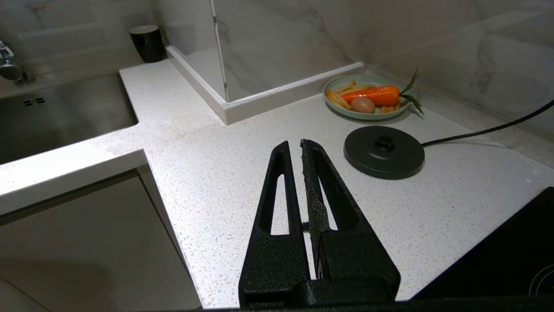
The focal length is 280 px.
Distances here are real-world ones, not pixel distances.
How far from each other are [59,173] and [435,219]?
0.616 metres

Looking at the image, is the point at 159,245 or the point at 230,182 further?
the point at 159,245

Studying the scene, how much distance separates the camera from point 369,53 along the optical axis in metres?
0.701

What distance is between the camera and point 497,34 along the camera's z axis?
47.2cm

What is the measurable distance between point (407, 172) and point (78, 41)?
98.4 centimetres

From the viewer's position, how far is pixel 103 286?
68.1 cm

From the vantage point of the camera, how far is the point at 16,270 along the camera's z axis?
1.788 feet

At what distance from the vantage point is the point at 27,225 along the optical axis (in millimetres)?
508

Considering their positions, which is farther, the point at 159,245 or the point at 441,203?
the point at 159,245

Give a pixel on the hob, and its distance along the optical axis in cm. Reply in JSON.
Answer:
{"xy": [511, 251], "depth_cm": 33.6}

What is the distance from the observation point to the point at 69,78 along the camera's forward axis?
808 millimetres

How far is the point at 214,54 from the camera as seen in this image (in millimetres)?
530

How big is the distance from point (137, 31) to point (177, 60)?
18.4 centimetres

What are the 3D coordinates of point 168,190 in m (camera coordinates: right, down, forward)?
(-0.176, 0.053, 0.445)

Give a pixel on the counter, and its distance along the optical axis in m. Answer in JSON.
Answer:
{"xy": [216, 182], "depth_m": 0.455}

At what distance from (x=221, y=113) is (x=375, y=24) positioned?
1.388 ft

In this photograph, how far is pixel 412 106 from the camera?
24.06 inches

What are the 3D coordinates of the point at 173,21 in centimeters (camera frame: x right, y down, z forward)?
(-27.0, -34.6, 71.0)
